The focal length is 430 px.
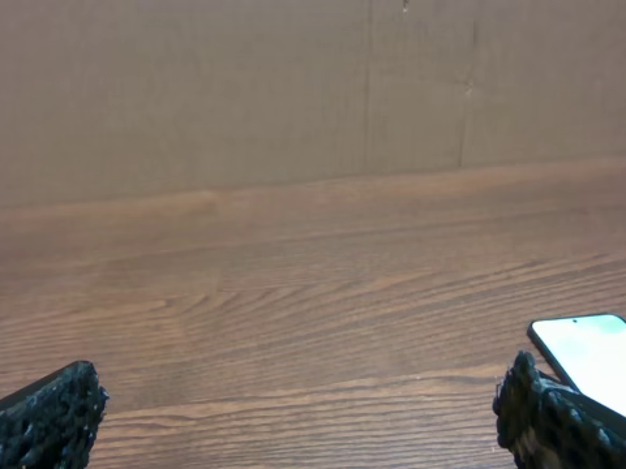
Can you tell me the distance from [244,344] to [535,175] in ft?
1.62

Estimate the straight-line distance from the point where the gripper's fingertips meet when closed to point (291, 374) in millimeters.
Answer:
230

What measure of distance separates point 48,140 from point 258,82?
0.29 m

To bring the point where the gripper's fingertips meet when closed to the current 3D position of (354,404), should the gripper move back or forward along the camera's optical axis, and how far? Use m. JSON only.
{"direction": "forward", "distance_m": 0.194}

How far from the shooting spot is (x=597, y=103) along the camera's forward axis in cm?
63.0

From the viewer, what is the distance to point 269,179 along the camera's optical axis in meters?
0.62

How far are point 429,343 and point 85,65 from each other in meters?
0.52

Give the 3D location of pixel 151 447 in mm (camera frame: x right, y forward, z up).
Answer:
(-103, 267, -136)

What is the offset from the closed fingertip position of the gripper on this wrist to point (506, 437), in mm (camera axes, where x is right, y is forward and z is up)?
(47, 3, -13)

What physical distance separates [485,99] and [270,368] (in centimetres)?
49.7

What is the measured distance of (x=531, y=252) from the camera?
0.44 m

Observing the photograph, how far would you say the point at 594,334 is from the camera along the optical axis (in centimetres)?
32.4

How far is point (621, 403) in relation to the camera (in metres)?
0.27

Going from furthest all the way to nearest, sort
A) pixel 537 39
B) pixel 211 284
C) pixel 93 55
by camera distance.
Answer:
pixel 537 39 → pixel 93 55 → pixel 211 284

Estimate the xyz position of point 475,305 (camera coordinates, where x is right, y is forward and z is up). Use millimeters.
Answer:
(142, 372, -62)

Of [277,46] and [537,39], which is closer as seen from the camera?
[277,46]

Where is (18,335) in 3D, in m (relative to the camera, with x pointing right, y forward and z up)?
(-0.259, 0.366, -0.089)

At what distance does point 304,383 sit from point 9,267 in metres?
0.37

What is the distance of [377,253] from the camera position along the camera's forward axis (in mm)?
452

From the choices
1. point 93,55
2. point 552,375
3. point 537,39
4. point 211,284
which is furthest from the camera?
point 537,39

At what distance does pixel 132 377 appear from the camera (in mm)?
318

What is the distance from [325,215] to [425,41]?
0.27m

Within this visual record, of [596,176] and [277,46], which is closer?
[277,46]

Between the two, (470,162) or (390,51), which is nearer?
(390,51)

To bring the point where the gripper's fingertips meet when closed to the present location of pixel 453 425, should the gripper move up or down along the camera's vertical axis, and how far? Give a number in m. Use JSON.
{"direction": "down", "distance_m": 0.089}

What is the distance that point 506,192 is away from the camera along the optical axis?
1.854ft

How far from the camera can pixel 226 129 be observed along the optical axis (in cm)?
58.4
